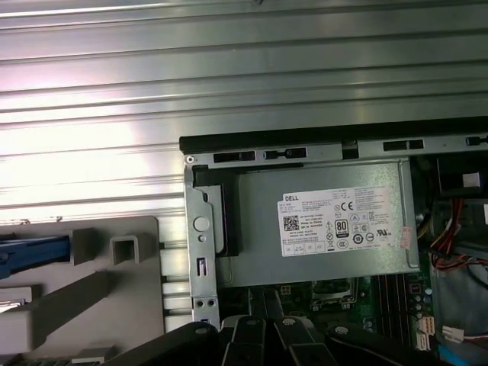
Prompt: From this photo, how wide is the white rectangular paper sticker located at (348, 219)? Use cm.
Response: around 4.2 cm

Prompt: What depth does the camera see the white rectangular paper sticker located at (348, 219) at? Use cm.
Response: around 20.5 cm

